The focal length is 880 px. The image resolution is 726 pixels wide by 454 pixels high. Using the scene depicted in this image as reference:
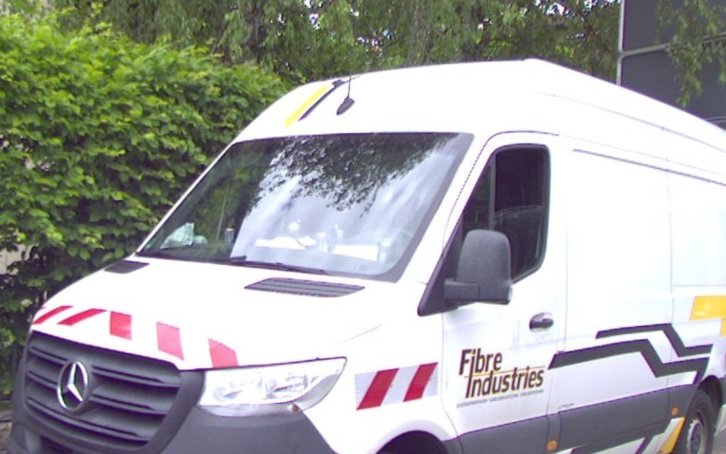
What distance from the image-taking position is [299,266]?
12.5 ft

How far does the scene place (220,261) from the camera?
401 centimetres

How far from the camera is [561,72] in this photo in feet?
16.3

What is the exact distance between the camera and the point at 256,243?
4.19 meters

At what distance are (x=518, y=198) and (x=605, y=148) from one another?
611 millimetres

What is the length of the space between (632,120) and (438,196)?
2227mm

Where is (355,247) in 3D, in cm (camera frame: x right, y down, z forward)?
(-4, 9, 417)

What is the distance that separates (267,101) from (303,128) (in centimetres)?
99

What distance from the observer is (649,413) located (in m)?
5.68

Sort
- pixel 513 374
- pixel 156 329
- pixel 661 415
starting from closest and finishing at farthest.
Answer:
pixel 156 329, pixel 513 374, pixel 661 415

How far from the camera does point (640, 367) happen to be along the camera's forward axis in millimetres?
5584

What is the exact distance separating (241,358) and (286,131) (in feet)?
6.35

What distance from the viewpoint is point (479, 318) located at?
409 centimetres

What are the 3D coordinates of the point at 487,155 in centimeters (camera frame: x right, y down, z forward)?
(67, -38, 517)

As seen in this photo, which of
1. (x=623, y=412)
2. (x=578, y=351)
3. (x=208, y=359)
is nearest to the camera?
(x=208, y=359)

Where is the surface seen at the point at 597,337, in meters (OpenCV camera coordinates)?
(1.23, 0.59, 5.05)

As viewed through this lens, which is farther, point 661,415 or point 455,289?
point 661,415

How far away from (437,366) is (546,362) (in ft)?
3.18

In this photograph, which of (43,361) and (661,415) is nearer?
(43,361)

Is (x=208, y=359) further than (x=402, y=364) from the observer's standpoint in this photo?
No

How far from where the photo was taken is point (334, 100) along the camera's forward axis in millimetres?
4956

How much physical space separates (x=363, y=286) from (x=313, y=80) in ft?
7.17

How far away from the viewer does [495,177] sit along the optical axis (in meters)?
4.99
